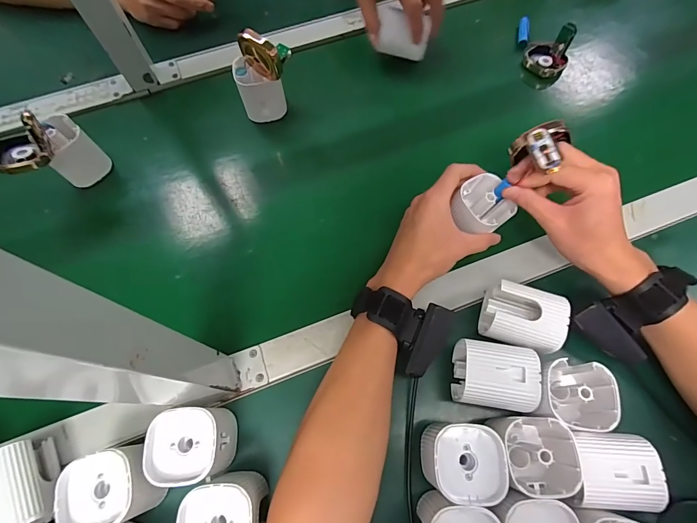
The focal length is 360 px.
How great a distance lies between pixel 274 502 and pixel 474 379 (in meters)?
0.184

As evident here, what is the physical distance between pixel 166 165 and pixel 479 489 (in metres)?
0.517

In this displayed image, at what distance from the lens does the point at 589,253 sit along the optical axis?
1.081ft

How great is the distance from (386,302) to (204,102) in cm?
42.9

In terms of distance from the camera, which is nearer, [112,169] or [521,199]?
[521,199]

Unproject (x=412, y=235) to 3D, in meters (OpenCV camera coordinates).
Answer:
(0.062, -0.025, 0.351)

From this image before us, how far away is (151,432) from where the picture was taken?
0.288 meters

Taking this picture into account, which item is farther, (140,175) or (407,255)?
(140,175)

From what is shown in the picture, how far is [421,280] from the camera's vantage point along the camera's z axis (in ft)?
1.137

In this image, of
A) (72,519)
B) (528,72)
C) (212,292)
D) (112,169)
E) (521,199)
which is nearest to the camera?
(72,519)

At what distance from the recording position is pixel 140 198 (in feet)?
1.544

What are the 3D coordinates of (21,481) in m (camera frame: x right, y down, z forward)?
(-0.260, 0.175, 0.289)

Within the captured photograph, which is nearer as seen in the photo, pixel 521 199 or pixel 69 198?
pixel 521 199

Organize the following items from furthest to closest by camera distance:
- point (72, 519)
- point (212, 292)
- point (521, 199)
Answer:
1. point (212, 292)
2. point (521, 199)
3. point (72, 519)

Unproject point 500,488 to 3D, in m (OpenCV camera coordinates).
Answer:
(0.114, 0.171, 0.274)

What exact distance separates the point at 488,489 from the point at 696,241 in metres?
0.373

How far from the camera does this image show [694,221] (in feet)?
1.369

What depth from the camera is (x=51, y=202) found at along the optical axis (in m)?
0.467

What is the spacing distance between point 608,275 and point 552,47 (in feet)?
1.246

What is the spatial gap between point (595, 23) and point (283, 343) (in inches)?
28.87

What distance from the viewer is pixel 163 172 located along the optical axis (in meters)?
0.495

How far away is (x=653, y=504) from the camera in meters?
0.276

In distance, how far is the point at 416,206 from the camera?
1.179ft
